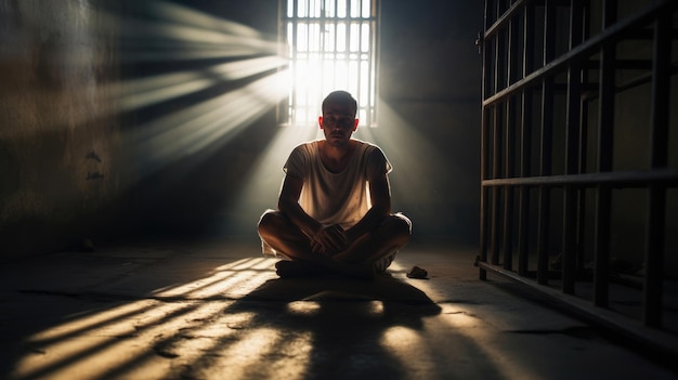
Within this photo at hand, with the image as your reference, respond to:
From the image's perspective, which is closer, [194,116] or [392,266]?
[392,266]

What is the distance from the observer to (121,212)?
5.15m

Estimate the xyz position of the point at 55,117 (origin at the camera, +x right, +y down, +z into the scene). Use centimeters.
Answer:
(-220, -56, 387)

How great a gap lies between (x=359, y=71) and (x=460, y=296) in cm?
375

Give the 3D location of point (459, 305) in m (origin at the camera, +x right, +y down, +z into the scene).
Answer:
(0.52, 0.50, 2.16)

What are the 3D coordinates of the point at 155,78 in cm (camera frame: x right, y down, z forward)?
(-211, -128, 571)

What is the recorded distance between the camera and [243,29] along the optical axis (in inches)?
222

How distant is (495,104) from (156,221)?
420 cm

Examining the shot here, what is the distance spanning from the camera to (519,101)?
5.20 metres

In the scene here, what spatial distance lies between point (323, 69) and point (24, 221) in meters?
3.33

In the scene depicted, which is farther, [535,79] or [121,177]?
[121,177]

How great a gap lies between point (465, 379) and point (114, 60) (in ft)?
15.9

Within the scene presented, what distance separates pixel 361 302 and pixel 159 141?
13.8ft

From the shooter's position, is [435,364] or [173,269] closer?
[435,364]

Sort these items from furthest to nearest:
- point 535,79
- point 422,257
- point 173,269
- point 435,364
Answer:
1. point 422,257
2. point 173,269
3. point 535,79
4. point 435,364

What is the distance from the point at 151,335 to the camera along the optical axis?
1.62 metres

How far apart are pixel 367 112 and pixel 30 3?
336 cm

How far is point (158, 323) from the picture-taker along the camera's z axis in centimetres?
178

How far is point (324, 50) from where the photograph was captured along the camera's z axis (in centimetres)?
560

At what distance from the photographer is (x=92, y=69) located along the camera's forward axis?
4516 millimetres

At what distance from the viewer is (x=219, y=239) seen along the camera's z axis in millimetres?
5188

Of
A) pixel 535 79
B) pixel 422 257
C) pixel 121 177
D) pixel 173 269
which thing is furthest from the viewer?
pixel 121 177

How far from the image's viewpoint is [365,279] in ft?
8.97
